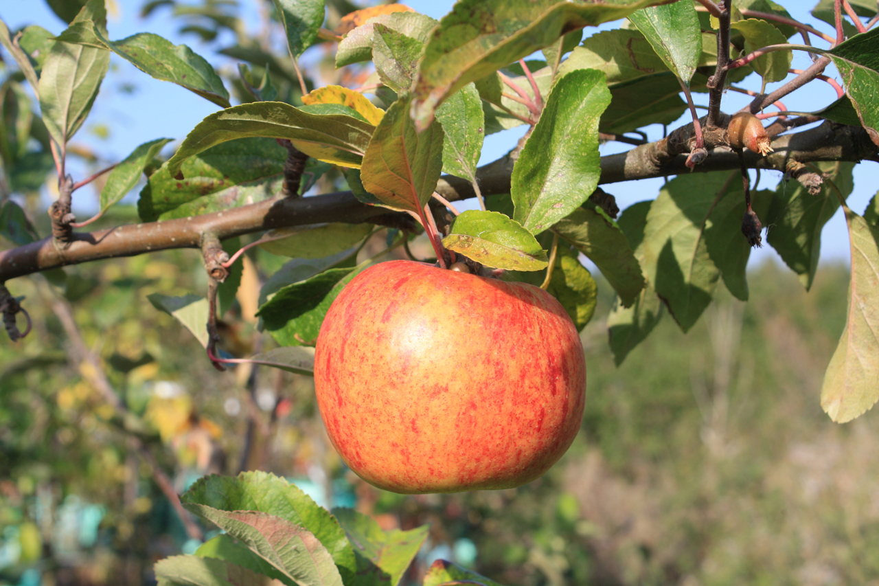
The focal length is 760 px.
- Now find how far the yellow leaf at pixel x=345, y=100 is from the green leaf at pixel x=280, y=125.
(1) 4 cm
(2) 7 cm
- (1)
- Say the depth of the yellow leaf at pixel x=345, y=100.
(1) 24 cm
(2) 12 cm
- (1)
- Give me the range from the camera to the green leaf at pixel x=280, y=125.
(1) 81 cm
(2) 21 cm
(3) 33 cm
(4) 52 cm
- (2)
